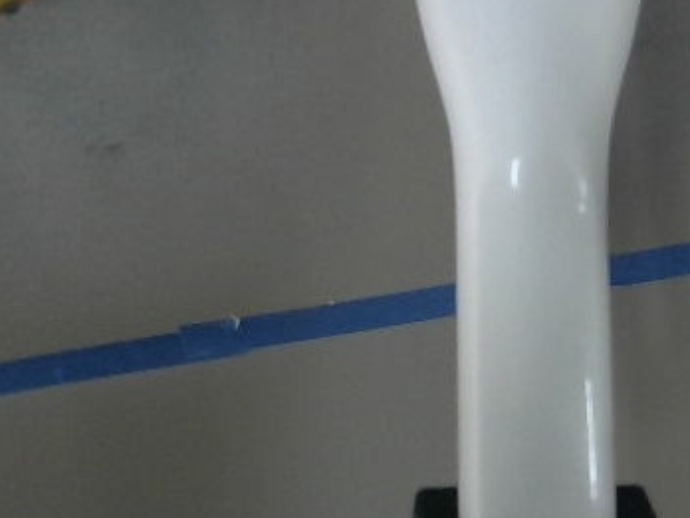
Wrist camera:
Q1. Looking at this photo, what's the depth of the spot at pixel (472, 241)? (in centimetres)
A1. 13.6 centimeters.

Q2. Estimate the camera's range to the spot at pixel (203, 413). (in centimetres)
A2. 27.7 centimeters.

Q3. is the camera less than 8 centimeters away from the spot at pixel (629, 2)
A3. No.

